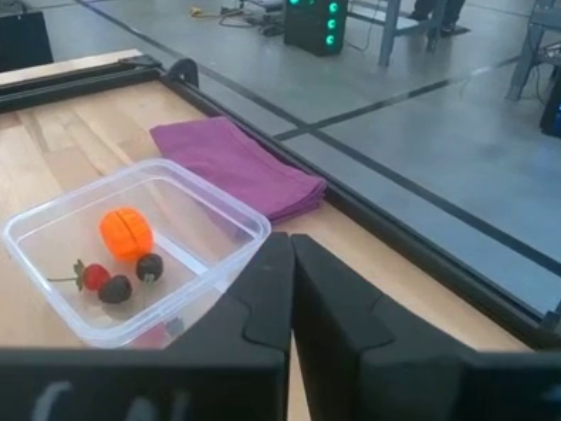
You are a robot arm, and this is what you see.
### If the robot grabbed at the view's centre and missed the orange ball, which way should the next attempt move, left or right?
left

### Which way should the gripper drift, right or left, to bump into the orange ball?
left

